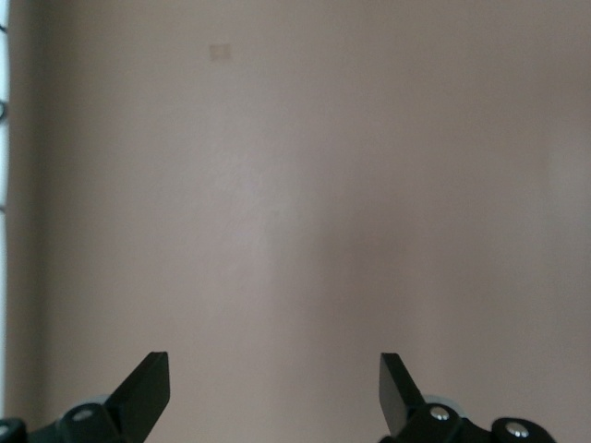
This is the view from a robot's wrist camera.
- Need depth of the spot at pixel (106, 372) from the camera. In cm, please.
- approx. 47.3 cm
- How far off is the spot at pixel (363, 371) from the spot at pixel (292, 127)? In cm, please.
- approx. 34.6 cm
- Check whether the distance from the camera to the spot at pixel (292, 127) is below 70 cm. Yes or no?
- yes
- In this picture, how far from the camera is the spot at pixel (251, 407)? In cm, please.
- approx. 48.0 cm
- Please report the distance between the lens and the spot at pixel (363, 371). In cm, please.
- approx. 48.6 cm
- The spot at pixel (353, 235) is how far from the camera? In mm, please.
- approx. 488 mm
